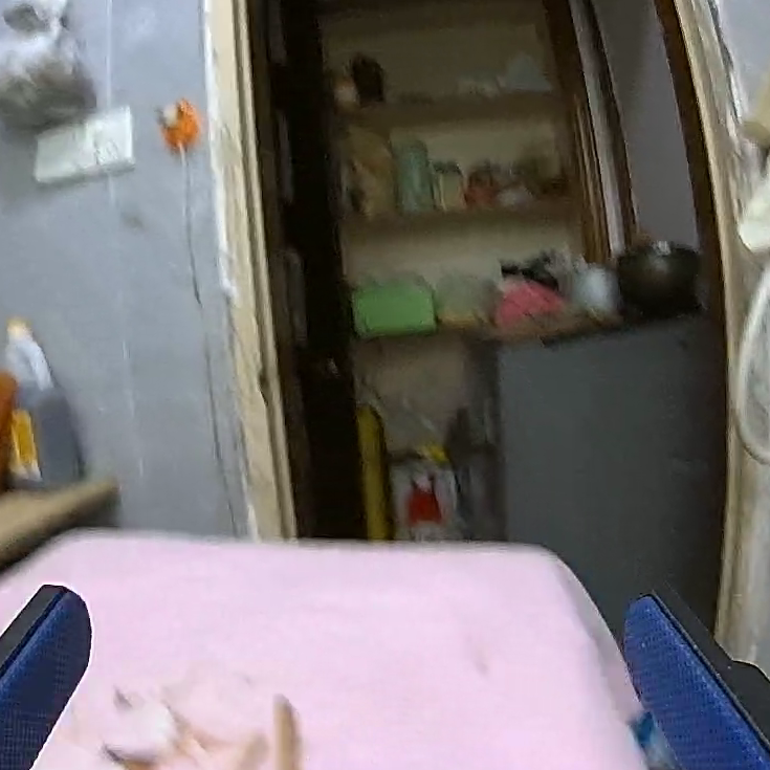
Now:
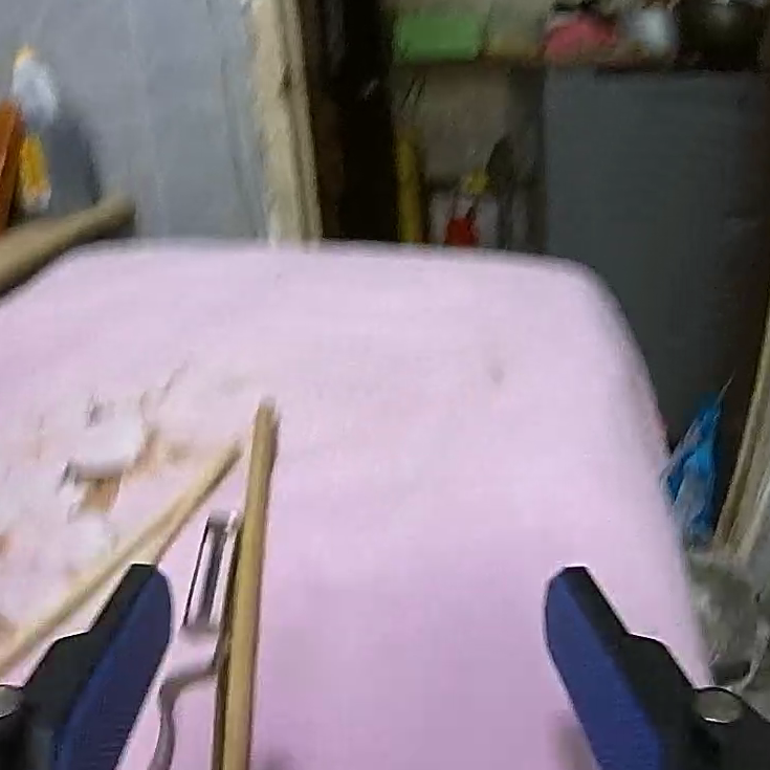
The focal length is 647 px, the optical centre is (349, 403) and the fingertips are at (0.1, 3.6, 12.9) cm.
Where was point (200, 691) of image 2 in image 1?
out of view
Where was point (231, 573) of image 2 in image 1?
out of view
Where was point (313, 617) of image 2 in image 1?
out of view
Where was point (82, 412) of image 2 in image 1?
[110, 699]
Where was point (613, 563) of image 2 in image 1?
out of view
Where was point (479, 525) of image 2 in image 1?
out of view
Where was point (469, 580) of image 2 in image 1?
out of view
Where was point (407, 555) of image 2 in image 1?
out of view
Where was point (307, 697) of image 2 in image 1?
out of view
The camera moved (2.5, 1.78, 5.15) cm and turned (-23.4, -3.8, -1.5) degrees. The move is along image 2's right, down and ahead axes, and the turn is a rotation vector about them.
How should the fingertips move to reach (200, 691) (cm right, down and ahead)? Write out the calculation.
In image 1: out of view, so can't triangulate
Depth ~ 17.3 cm
Right of the camera ~ -4.4 cm
Down from the camera ~ 8.5 cm
Offset = (right, down, depth) - fingertips = (-4.4, 8.5, 17.3) - (0.1, 3.6, 12.9) = (-4.5, 4.9, 4.4) cm
Between the fingers? no
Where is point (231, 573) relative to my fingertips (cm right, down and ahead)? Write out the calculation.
In image 1: out of view, so can't triangulate
Depth ~ 21.5 cm
Right of the camera ~ -4.1 cm
Down from the camera ~ 5.9 cm
Offset = (right, down, depth) - fingertips = (-4.1, 5.9, 21.5) - (0.1, 3.6, 12.9) = (-4.2, 2.3, 8.6) cm
Between the fingers? no
